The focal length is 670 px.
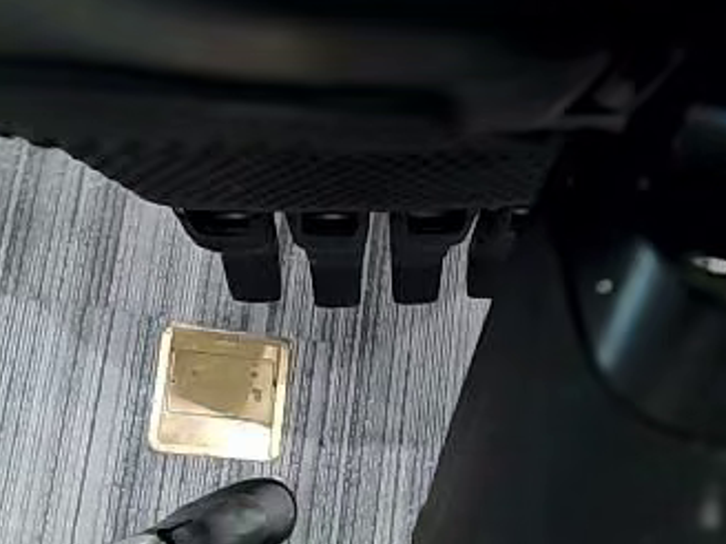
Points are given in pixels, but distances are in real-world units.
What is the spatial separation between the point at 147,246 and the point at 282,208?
0.60 m

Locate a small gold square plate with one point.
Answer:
[224,392]

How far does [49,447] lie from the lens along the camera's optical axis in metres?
0.59

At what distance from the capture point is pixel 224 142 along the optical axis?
6.8 centimetres

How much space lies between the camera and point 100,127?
0.07 metres

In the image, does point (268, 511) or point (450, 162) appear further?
point (268, 511)

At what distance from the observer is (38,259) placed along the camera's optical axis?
64.6 cm

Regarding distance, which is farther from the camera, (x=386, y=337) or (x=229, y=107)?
(x=386, y=337)

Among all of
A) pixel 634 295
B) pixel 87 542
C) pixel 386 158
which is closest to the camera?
pixel 634 295

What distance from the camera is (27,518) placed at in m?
0.56

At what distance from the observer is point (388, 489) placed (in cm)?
60.4

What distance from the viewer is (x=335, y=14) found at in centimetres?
5.0

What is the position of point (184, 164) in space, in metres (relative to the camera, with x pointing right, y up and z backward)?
(-0.019, 0.011, -0.075)

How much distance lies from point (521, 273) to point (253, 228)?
0.08 m

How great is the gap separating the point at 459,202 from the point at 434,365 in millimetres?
581

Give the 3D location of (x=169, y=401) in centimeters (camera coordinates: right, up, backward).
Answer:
(-17.9, -12.0, -61.3)

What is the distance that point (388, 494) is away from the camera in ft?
1.98

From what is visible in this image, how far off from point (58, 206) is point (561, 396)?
2.271 feet
